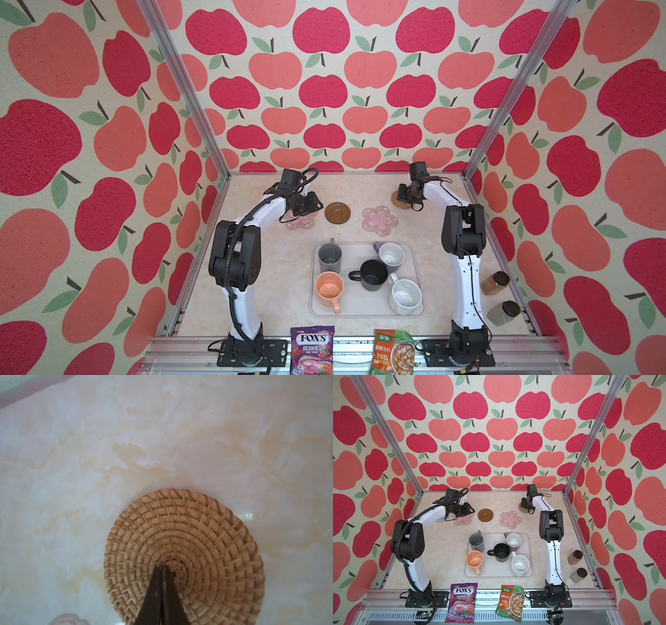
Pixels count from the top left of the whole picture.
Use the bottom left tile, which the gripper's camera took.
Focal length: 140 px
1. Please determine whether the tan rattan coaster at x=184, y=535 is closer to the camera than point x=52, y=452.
Yes
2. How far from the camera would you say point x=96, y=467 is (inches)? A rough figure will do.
4
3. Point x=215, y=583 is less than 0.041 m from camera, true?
No
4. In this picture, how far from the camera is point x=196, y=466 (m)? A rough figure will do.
0.10
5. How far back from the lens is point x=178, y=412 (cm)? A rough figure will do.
10
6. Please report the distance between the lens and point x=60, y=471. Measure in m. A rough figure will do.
0.12
